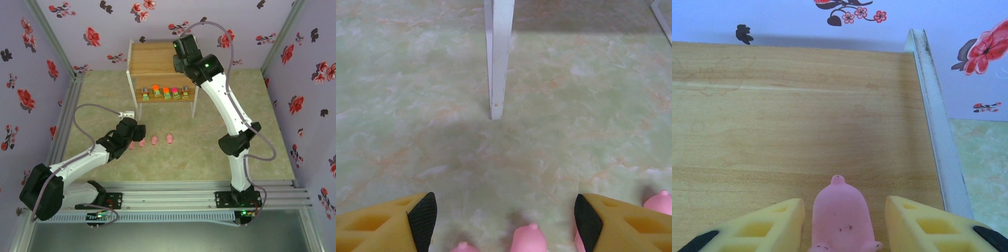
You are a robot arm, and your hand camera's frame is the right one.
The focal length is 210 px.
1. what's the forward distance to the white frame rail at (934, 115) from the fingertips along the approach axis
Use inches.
Roughly 1.9 inches ahead of the tips.
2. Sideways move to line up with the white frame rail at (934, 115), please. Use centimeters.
5.6 centimeters to the right, approximately.
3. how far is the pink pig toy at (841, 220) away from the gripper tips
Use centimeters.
0.6 centimeters.
